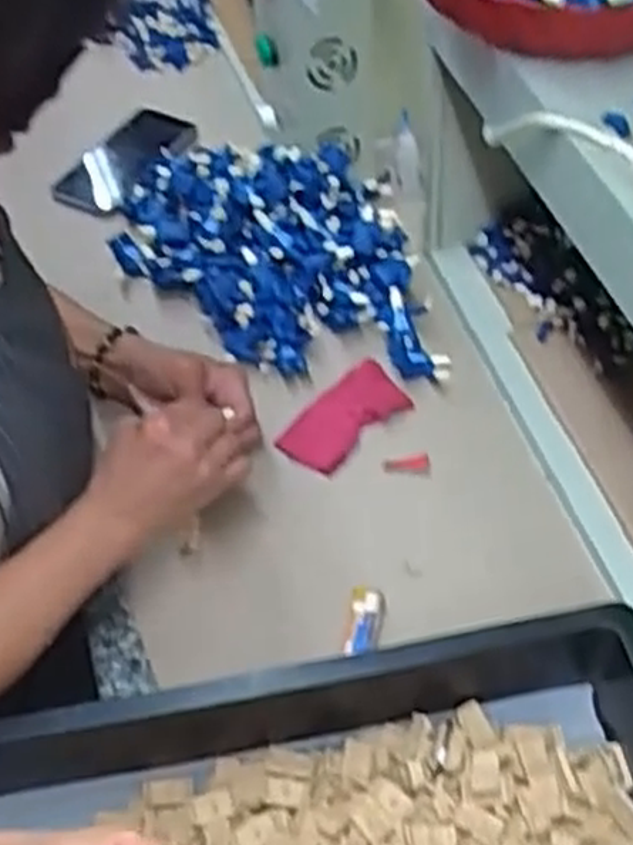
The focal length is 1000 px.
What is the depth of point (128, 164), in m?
1.045
